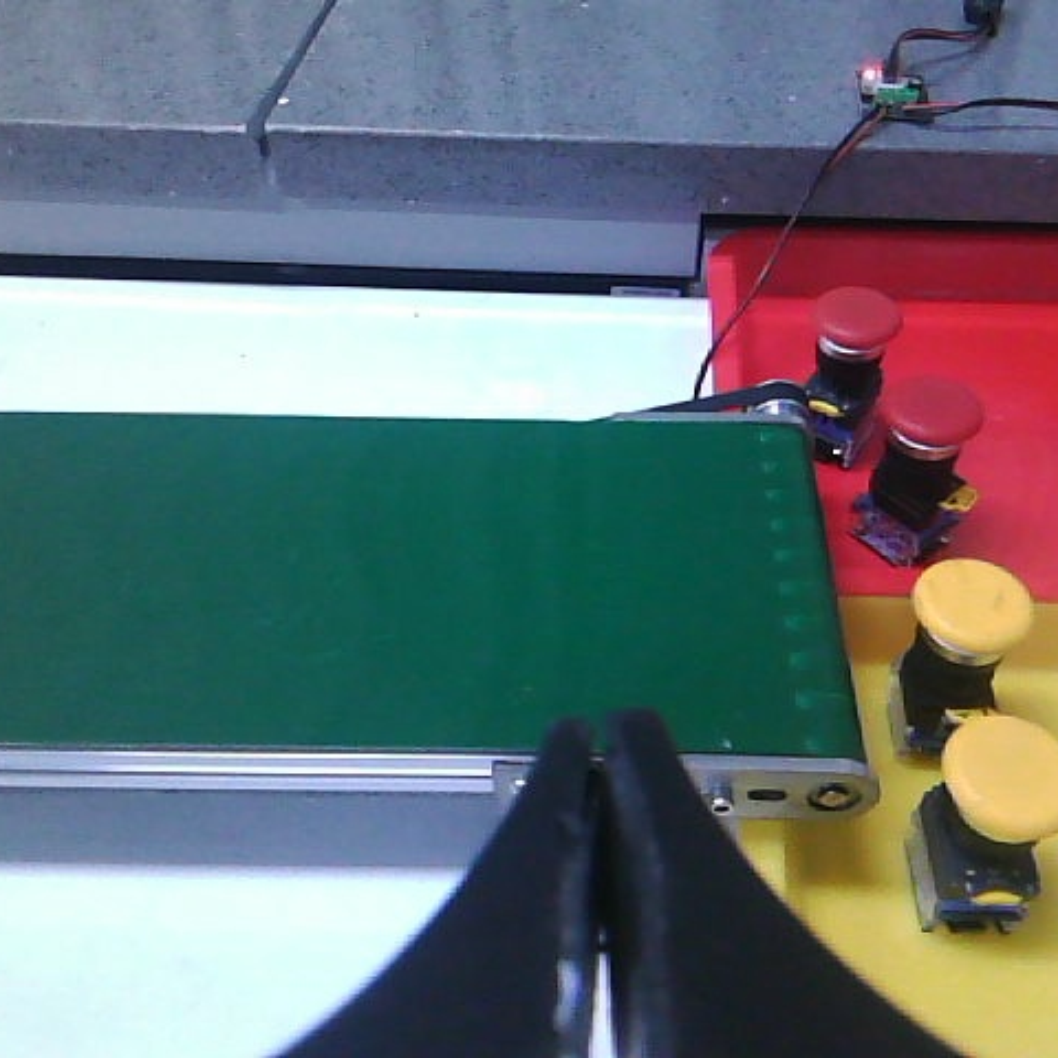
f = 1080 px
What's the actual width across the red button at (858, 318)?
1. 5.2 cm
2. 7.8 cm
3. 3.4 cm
3. 3.4 cm
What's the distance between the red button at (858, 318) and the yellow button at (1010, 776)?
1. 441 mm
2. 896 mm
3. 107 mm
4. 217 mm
4. 217 mm
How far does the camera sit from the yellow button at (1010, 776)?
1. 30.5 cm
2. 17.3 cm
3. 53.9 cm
1. 30.5 cm
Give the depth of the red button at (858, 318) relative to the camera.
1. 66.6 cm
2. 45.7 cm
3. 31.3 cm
2. 45.7 cm
